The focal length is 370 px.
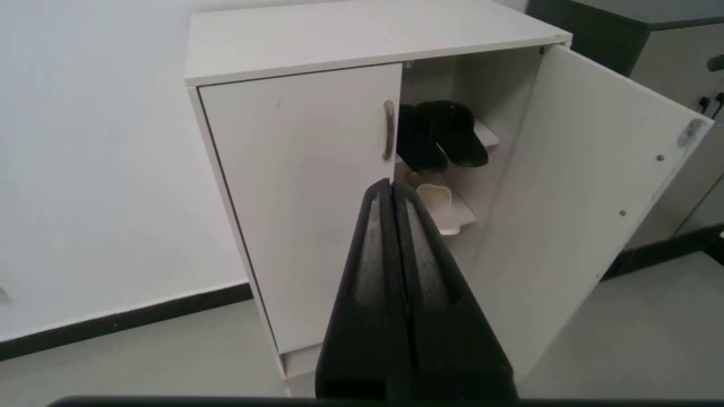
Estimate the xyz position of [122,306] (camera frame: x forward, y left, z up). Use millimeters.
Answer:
(929, 595, -250)

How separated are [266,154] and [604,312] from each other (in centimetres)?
107.9

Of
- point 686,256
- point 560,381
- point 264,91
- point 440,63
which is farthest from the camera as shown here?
point 686,256

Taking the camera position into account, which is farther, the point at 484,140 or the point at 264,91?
the point at 484,140

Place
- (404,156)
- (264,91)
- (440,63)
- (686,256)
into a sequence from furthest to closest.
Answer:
(686,256), (440,63), (404,156), (264,91)

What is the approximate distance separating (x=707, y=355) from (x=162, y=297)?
1.45m

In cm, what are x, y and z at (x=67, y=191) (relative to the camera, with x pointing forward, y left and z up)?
(70.1, 55.4, 3.0)

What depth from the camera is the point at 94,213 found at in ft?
2.45

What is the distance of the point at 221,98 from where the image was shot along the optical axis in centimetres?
39.6

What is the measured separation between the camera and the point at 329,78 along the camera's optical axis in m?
0.42

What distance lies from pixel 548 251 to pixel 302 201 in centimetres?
41.9

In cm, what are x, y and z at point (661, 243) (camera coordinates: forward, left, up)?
(113.3, -92.9, -11.1)

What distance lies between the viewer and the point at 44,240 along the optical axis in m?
0.75

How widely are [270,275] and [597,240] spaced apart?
1.620 feet

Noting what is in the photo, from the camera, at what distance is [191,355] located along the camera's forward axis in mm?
929

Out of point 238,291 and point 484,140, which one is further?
point 238,291

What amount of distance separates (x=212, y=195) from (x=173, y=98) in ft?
0.72

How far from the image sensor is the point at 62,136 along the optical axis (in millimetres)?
638

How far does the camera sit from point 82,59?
1.894ft

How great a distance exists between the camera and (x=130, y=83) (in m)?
0.62

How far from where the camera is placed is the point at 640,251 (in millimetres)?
1117

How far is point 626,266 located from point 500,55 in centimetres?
89.7

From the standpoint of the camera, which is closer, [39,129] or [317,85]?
[317,85]
